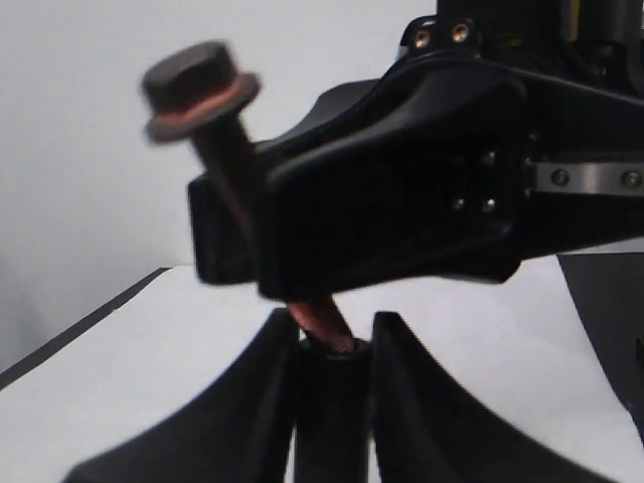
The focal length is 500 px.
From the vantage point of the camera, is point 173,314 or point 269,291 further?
point 173,314

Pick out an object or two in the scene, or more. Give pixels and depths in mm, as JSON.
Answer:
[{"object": "bolt", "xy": [222, 167], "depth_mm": 85}, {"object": "black sleeve", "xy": [326, 419], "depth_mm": 105}]

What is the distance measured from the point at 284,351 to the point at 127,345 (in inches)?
22.33

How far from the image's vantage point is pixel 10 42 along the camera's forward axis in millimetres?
722

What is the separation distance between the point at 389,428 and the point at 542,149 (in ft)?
0.273

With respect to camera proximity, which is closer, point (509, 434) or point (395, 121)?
point (509, 434)

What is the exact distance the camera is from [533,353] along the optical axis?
45.7cm

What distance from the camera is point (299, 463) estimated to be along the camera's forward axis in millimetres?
107

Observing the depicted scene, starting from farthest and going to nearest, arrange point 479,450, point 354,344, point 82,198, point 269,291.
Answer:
point 82,198
point 354,344
point 269,291
point 479,450

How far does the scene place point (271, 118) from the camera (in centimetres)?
68.7

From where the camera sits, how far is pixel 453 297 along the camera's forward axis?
23.05 inches

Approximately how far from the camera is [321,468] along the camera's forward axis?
0.345ft

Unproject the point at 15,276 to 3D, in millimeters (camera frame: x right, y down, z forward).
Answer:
(-557, 102, 910)

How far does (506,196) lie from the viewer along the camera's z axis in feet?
0.411

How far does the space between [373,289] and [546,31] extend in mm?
498

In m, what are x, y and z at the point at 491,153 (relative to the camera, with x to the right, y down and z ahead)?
(0.042, -0.017, 0.125)

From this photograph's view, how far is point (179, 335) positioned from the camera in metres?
0.605

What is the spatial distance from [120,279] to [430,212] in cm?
84.4
